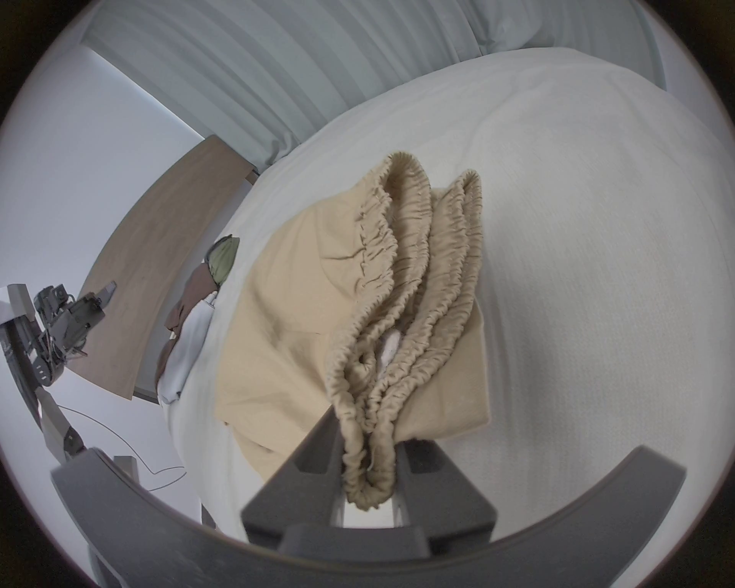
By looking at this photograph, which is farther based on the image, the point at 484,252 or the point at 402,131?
the point at 402,131

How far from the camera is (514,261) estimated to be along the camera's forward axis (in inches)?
3.86

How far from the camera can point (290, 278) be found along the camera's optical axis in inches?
6.48

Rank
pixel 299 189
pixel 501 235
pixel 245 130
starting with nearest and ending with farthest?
1. pixel 501 235
2. pixel 299 189
3. pixel 245 130

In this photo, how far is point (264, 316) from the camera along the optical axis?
0.16 m

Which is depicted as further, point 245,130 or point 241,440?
point 245,130

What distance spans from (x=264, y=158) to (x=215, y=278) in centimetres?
107.5

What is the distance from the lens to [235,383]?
0.14m

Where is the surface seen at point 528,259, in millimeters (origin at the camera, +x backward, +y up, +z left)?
(-93, 20, -93)

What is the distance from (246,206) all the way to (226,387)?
888 millimetres

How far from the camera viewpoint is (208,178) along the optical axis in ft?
2.86

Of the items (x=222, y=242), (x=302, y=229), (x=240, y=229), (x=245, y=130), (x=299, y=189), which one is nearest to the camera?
(x=302, y=229)

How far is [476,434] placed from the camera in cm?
7.5

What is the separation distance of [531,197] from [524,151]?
6.1 cm

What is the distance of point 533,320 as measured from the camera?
8.2 cm

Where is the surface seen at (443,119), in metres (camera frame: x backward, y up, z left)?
(-0.226, 0.263, -0.115)

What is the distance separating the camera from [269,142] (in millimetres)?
971

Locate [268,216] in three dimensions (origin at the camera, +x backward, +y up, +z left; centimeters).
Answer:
(-44.2, 19.3, 24.1)

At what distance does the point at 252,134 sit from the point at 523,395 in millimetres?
1536

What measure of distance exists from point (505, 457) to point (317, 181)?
0.45m

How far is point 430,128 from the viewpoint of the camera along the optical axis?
8.89 inches

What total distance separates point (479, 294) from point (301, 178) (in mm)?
508

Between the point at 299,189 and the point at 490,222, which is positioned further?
the point at 299,189
